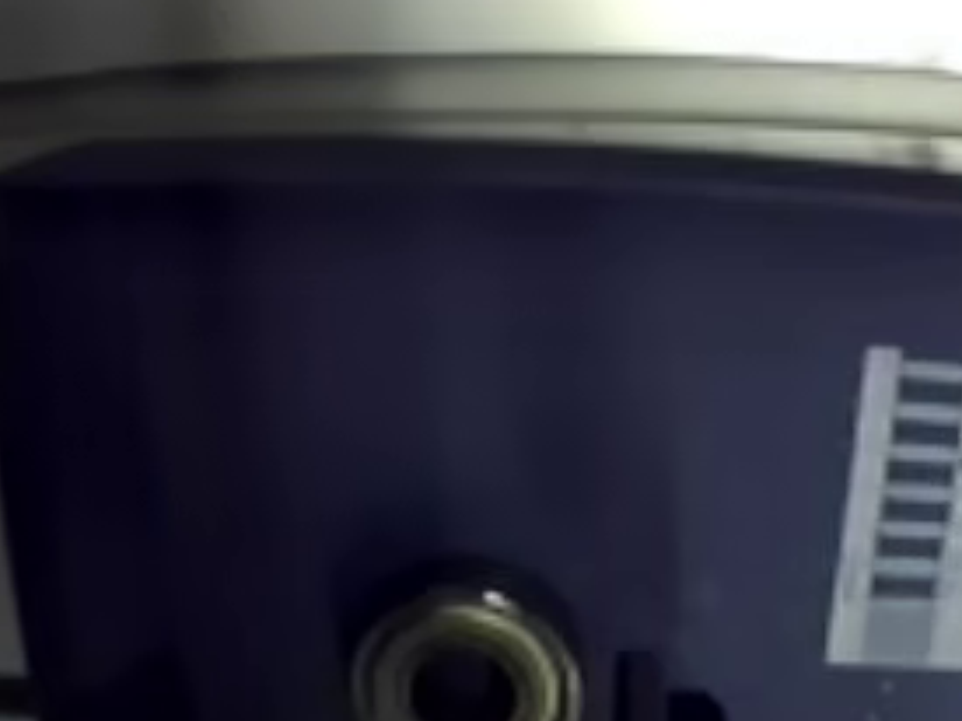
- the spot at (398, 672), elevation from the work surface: 1.7 cm
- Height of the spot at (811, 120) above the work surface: 0.0 cm
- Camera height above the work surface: 18.5 cm
